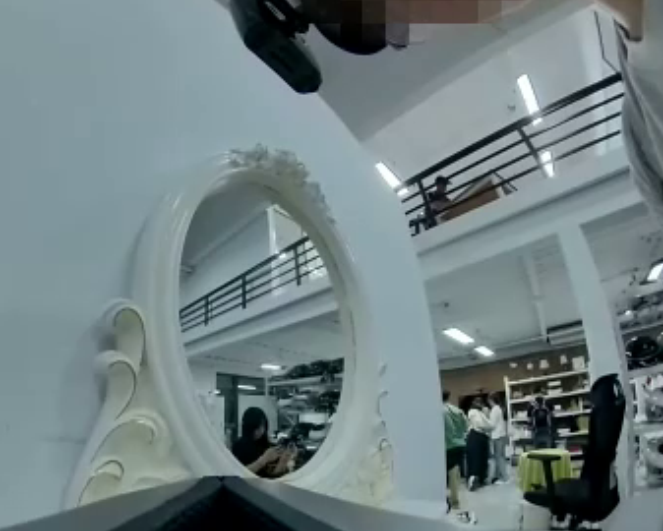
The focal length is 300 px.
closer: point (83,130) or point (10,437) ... point (10,437)
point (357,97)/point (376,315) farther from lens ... point (357,97)
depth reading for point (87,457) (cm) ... 18.6
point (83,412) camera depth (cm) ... 21.3
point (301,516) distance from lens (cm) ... 6.6
